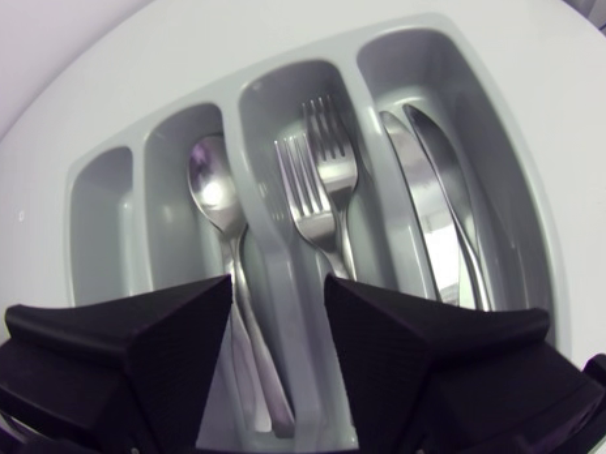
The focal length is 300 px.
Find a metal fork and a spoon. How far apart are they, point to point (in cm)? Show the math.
Metal fork: pixel (310, 205), depth ≈ 17.0 cm
Spoon: pixel (210, 179), depth ≈ 18.1 cm
Offset across the image ≈ 6.2 cm
Depth offset = 18.1 − 17.0 = 1.1 cm
Distance = √(offset across the image² + depth offset²) = √(6.2² + 1.1²) = 6.3 cm
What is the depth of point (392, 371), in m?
0.063
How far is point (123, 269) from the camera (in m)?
0.214
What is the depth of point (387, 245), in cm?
14.2
